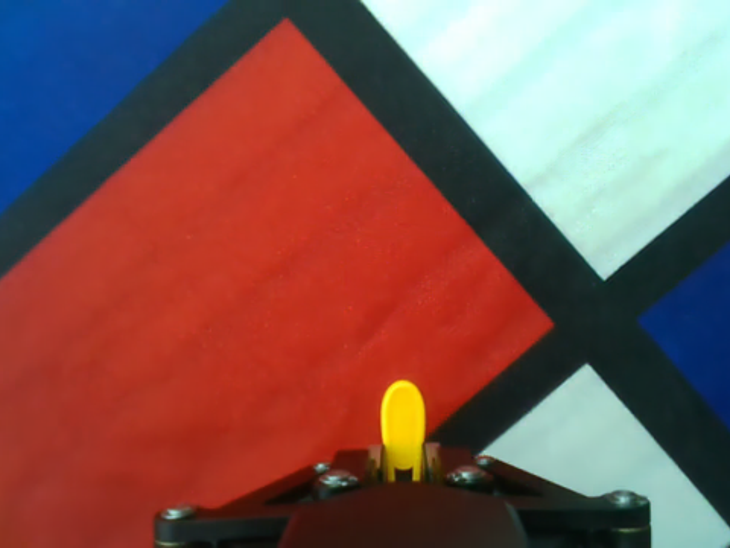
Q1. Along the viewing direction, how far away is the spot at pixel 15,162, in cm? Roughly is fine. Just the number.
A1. 30

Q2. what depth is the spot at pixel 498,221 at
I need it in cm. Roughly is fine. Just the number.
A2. 28

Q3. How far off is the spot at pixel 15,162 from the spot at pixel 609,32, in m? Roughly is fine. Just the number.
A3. 0.25

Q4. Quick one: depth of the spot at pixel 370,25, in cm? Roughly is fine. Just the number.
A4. 28

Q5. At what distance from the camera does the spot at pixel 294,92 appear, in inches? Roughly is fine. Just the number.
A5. 11

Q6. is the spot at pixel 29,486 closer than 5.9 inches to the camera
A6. no

